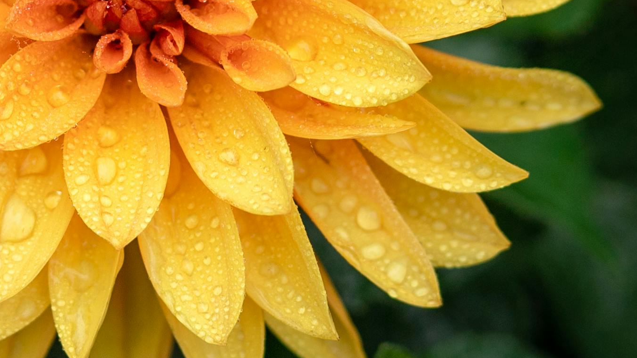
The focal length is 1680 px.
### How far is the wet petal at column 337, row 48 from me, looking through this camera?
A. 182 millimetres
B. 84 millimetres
A

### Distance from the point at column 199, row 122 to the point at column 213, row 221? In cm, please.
1.2 centimetres.

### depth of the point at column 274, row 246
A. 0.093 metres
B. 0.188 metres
B

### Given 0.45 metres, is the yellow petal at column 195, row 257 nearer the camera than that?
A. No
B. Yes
B

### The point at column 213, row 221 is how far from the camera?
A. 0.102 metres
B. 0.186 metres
B

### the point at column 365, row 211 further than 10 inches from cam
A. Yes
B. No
B

